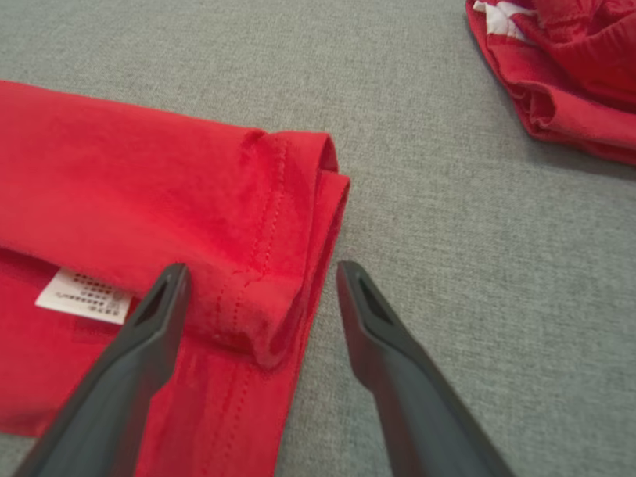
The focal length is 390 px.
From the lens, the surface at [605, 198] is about 18 centimetres away.
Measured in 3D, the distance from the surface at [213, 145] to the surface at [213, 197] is 2 centimetres.
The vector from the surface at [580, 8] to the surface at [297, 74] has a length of 13 centimetres.
